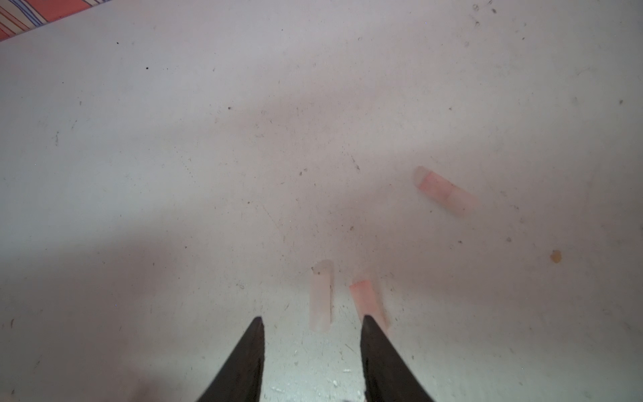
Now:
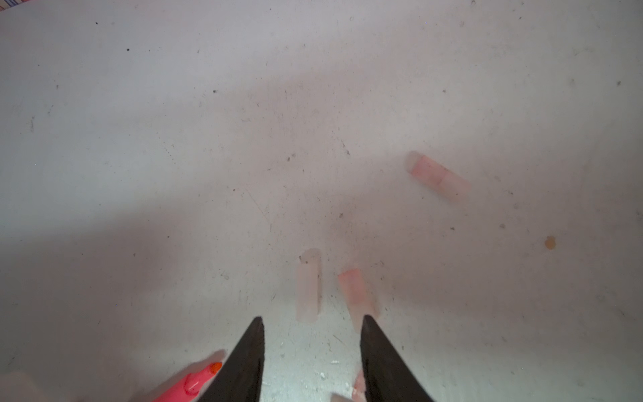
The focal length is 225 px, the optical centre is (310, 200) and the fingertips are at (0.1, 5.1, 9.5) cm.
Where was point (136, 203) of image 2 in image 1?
[155, 215]
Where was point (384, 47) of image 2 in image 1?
[392, 66]
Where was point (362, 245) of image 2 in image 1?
[372, 257]
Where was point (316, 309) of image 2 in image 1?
[328, 318]
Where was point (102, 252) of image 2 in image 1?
[123, 261]
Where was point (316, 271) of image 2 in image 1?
[328, 282]
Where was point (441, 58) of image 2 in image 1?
[447, 77]
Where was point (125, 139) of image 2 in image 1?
[144, 153]
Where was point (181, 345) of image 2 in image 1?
[199, 352]
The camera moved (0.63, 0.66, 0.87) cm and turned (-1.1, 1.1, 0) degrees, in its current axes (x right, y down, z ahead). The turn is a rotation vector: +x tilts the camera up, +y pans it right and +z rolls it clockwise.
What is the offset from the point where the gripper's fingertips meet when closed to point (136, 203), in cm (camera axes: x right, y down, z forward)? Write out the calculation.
In image 1: (155, 215)
Lens distortion: small
Without the rotation = (155, 215) rotated by (1.1, -1.1, 0) degrees = (149, 211)
Parallax in x = 149 − 136 = 13 px
Pixels from centre = 149 − 310 = -161 px
Depth = (focal length × move right − pixels from centre × move ahead) / parallax = (225 × 0.63 − (-161) × 0.87) / 13 = (141.75 − (-140.07)) / 13 = 281.82 / 13 = 21.7 cm
Right of the camera = (x − centre x) × depth / focal length = (136 − 310) × 21.7 / 225 = -16.8 cm
Down from the camera = (y − centre y) × depth / focal length = (203 − 200) × 21.7 / 225 = 0.3 cm
Offset = (right, down, depth) − fingertips = (-16.8, 0.3, 21.7) − (0.1, 5.1, 9.5) = (-16.9, -4.8, 12.2) cm
Is that point where the fingertips would close? no
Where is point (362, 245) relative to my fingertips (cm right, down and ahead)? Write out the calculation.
In image 1: (372, 257)
Lens distortion: small
Without the rotation = (372, 257) rotated by (1.1, -1.1, 0) degrees = (367, 252)
Parallax in y = 252 − 245 = 7 px, too small to triangulate
Depth ≈ 16.9 cm
Right of the camera ≈ 3.9 cm
Down from the camera ≈ 3.2 cm
Offset = (right, down, depth) − fingertips = (3.9, 3.2, 16.9) − (0.1, 5.1, 9.5) = (3.8, -1.9, 7.4) cm
Is that point where the fingertips would close? no
